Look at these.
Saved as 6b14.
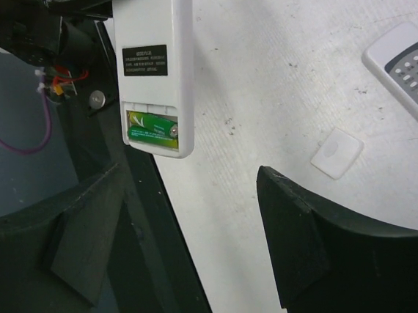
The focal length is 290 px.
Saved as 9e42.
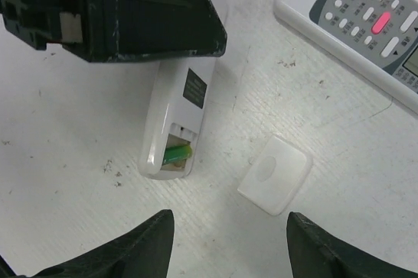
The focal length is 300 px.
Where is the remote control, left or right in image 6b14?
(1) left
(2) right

(2)

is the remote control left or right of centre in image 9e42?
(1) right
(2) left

(1)

